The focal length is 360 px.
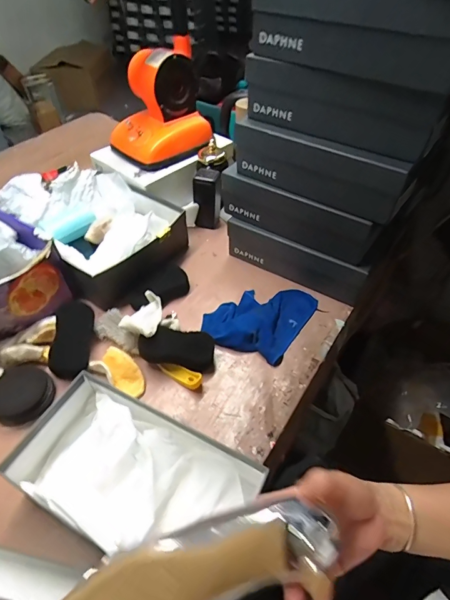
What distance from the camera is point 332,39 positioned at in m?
0.48

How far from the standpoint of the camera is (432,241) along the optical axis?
950 millimetres

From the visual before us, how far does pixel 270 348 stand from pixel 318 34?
460 mm

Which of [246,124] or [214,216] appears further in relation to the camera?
[214,216]

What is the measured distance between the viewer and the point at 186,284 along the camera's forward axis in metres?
0.75

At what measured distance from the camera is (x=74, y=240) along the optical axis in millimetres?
763

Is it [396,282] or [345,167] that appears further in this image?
[396,282]

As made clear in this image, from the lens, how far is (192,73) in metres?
0.81

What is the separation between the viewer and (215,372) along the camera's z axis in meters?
0.62

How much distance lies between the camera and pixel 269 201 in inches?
26.62

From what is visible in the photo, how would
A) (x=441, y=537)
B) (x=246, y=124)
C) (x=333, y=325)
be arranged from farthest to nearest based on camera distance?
(x=333, y=325) > (x=246, y=124) > (x=441, y=537)

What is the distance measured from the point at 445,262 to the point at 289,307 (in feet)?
1.66

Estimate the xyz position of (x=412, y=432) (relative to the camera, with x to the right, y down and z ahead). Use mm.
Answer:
(430, 302, 833)

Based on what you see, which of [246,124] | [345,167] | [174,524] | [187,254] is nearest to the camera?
[174,524]

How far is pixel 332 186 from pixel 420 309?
23.93 inches

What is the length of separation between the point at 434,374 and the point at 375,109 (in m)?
0.76

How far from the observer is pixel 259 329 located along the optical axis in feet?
2.14

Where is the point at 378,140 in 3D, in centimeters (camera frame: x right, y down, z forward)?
(24.1, -25.0, 57.1)

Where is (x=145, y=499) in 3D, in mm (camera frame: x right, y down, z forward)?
(-100, 251, 460)

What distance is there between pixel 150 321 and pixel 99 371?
118 mm

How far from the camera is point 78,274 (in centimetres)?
66.2

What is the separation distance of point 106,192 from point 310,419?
0.70m

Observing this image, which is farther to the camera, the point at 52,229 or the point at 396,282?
the point at 396,282
